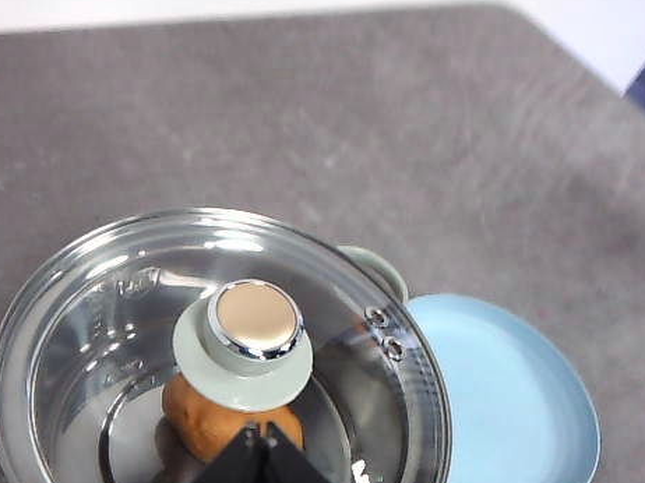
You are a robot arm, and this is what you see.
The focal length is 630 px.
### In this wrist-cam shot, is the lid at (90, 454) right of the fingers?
no

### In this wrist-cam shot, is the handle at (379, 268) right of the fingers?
yes

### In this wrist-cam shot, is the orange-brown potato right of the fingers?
no

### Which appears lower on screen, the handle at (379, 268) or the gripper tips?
the gripper tips

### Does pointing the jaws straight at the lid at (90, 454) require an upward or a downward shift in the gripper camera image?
down

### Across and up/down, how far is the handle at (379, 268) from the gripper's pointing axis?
8.3 cm to the right; 5.3 cm down

